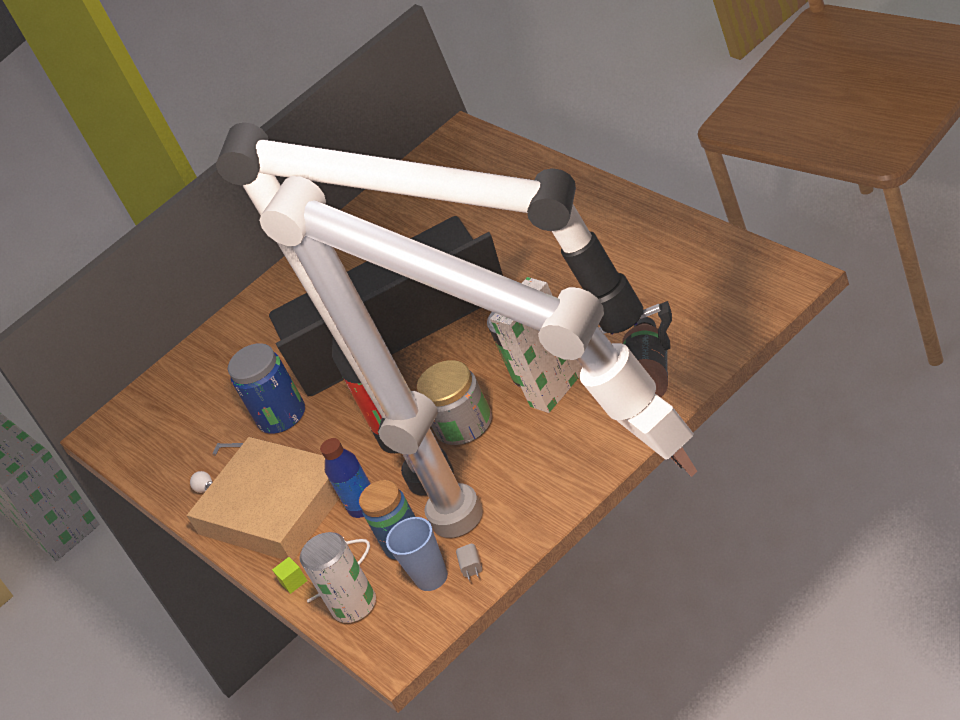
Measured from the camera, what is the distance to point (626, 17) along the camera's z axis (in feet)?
15.867

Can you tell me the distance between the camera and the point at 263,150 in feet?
8.110

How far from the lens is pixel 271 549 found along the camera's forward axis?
2.855 m

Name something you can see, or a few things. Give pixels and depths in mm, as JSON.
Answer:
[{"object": "jar", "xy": [384, 509], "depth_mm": 2710}]

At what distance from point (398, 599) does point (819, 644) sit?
35.48 inches

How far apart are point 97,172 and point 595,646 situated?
227.6cm

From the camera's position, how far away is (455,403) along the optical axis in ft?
9.358

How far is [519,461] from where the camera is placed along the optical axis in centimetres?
284.2

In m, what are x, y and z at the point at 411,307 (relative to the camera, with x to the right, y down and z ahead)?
(-0.103, -0.079, 2.994)

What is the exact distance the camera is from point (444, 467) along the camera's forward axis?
8.920 feet

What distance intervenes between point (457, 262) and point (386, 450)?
63.1 centimetres

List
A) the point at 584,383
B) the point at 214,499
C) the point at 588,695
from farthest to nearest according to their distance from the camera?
the point at 588,695, the point at 214,499, the point at 584,383

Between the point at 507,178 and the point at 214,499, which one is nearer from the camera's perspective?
the point at 507,178

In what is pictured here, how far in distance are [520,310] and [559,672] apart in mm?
1256

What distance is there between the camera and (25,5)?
13.543 ft

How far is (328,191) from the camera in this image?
11.162ft

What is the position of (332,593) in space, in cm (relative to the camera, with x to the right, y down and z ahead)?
(-19.8, 31.3, 268.0)
